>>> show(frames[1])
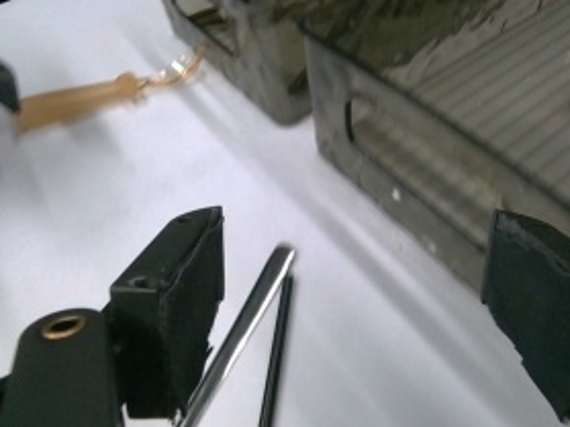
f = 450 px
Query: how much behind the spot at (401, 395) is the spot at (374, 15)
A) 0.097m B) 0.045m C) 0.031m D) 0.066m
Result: B) 0.045m
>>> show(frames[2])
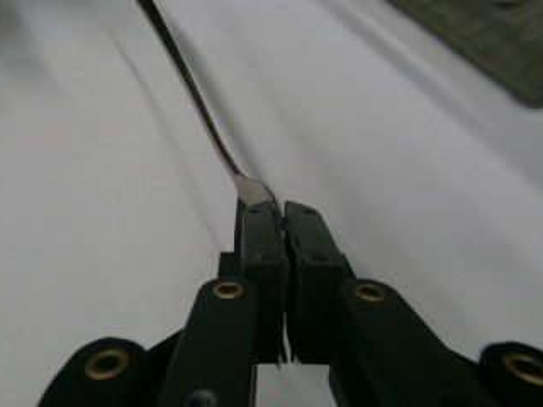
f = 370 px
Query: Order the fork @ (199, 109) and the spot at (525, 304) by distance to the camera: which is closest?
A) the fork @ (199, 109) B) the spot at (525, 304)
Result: B) the spot at (525, 304)
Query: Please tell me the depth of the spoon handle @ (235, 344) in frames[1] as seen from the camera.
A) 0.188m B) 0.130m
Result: A) 0.188m
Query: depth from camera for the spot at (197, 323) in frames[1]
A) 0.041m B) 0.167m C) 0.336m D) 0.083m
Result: D) 0.083m
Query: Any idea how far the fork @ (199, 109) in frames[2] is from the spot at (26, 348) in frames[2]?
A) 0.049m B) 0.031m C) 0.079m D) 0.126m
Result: D) 0.126m
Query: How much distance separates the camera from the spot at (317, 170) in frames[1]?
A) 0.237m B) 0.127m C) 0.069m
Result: A) 0.237m
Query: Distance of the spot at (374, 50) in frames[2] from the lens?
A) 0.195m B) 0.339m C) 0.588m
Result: A) 0.195m
